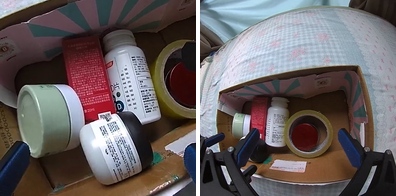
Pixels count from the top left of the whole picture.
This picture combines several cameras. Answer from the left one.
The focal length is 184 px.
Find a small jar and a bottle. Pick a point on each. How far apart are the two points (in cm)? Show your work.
Small jar: pixel (115, 149), depth ≈ 12.6 cm
Bottle: pixel (131, 76), depth ≈ 18.3 cm
Offset across the image ≈ 5.9 cm
Depth offset = 18.3 − 12.6 = 5.7 cm
Total distance = √(offset across the image² + depth offset²) = √(5.9² + 5.7²) = 8.2 cm
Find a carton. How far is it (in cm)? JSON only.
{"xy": [85, 73], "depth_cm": 18.5}
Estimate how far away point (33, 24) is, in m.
0.15
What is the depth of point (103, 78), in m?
0.19
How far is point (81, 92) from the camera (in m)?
0.18
